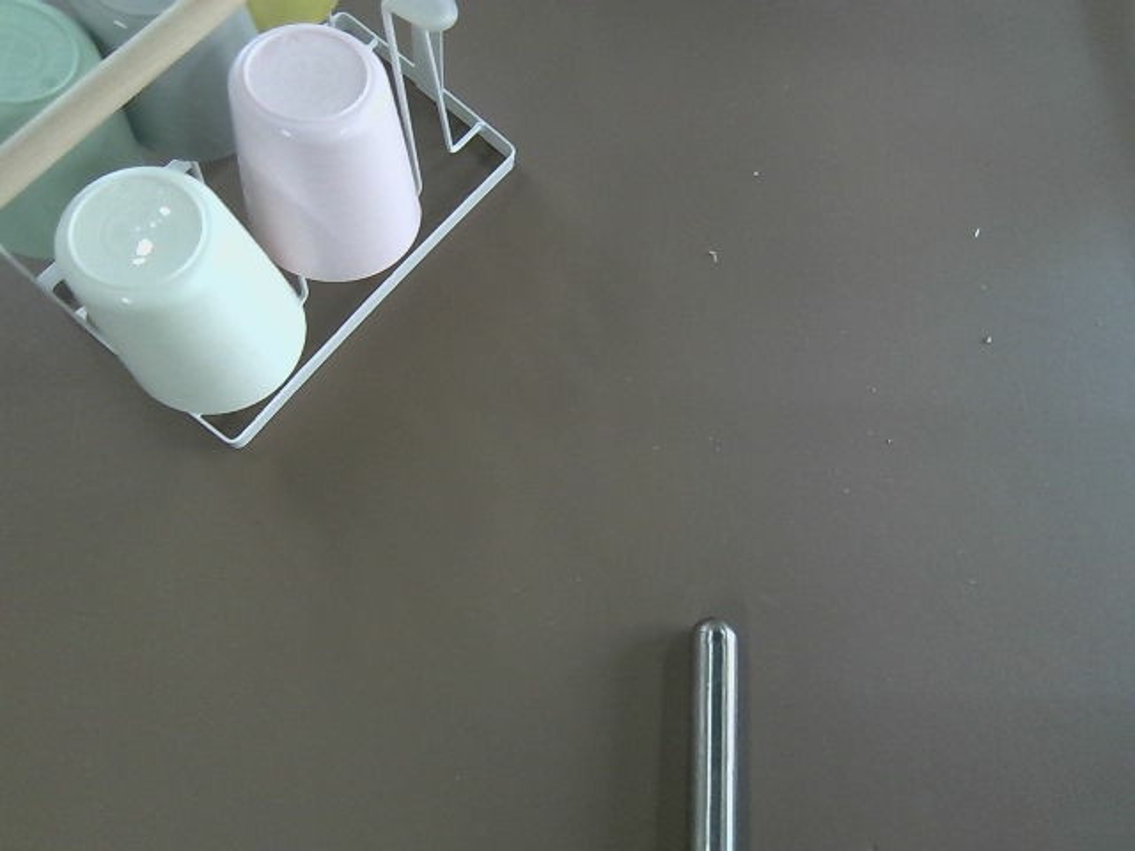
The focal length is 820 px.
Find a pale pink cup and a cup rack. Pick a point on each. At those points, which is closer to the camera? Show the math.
Pale pink cup: at (321, 146), depth ≈ 30.2 cm
Cup rack: at (490, 155), depth ≈ 48.3 cm
Depths: 30.2 < 48.3
Closer to the camera: pale pink cup
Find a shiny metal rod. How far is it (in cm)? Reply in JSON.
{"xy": [715, 642], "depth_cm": 42.9}
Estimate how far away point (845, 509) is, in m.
0.466
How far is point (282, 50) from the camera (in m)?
0.303
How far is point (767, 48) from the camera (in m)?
0.530
